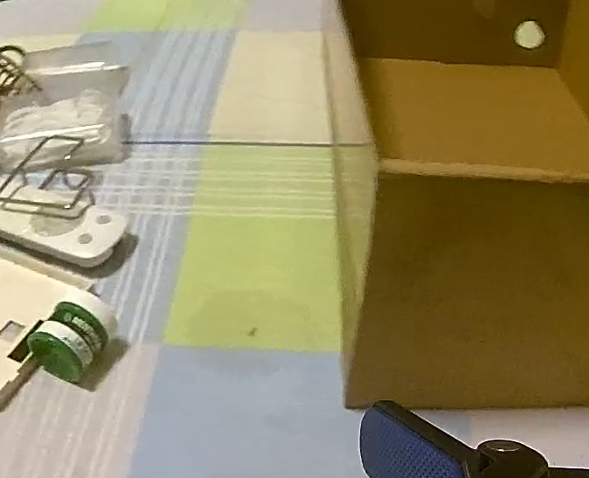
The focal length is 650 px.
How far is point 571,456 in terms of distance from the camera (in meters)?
0.264

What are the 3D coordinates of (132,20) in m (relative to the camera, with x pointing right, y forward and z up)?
(-0.145, 0.575, 0.206)

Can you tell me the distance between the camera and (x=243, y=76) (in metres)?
0.496

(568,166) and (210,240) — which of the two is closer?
(210,240)

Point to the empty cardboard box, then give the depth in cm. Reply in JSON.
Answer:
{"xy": [542, 204], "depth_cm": 20.3}

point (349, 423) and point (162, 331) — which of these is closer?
point (349, 423)

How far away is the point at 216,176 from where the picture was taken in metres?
0.406

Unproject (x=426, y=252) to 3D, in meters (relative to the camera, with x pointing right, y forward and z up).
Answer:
(0.045, 0.218, -0.004)

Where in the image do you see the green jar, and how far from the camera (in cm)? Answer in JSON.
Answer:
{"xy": [73, 334], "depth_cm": 27.3}

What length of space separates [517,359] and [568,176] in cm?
9.0

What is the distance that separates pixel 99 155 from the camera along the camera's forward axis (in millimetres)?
411

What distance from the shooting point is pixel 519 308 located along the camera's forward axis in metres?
0.235

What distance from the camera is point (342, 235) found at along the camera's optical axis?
32.8 cm

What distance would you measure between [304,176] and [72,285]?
0.158 m

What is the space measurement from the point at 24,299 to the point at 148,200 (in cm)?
10.1

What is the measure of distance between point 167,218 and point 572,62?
0.348 metres

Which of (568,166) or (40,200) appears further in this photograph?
(568,166)

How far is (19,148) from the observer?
40.0cm

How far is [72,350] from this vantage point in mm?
270
